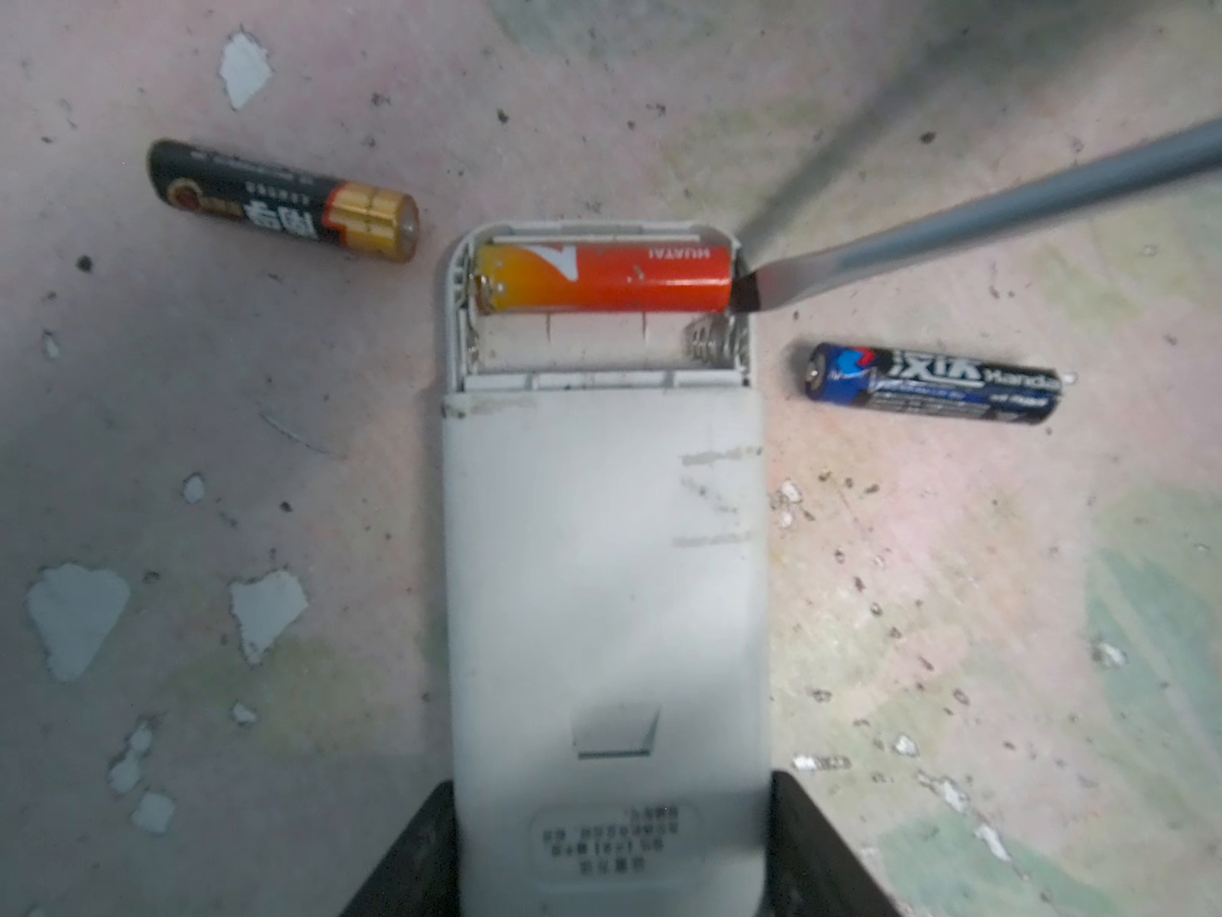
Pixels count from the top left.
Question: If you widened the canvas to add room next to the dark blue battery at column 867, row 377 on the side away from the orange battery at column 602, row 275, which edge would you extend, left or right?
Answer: Right.

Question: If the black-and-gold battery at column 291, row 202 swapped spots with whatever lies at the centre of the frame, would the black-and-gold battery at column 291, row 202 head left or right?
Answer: Right.

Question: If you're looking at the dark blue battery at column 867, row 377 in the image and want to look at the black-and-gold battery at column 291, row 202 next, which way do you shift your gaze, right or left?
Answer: Left.

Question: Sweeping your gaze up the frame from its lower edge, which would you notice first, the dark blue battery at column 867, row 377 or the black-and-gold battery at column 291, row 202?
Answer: The dark blue battery.

